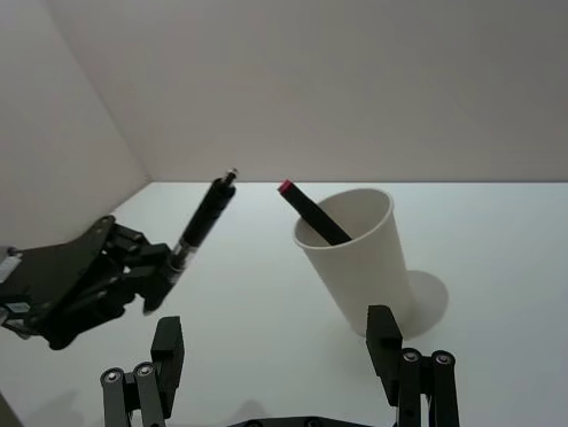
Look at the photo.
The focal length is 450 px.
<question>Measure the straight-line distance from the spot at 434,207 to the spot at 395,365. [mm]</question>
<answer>417 mm</answer>
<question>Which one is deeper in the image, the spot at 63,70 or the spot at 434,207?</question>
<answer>the spot at 63,70</answer>
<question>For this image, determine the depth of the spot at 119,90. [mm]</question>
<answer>879 mm</answer>
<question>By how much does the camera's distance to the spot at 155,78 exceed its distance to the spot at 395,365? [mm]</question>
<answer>632 mm</answer>
